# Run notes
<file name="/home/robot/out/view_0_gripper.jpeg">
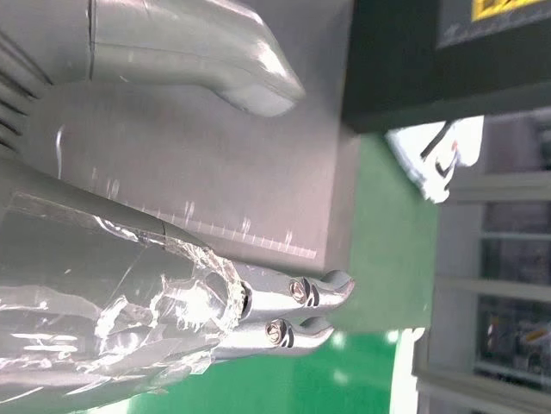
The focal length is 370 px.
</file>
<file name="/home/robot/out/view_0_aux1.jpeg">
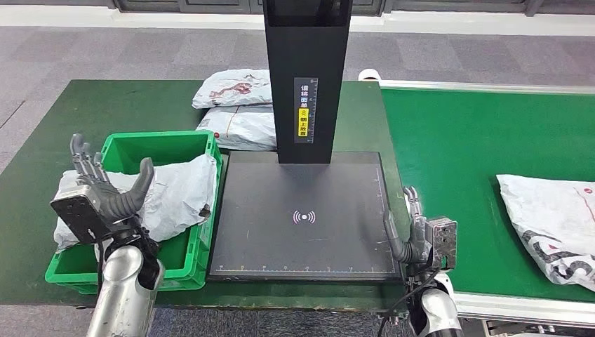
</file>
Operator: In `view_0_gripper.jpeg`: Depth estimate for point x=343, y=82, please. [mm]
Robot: 322 mm
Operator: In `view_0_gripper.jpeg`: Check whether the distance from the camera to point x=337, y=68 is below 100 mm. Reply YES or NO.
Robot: NO
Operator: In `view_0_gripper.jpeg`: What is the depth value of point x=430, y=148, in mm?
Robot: 448 mm
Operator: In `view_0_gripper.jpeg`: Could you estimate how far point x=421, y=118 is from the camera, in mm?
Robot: 298 mm
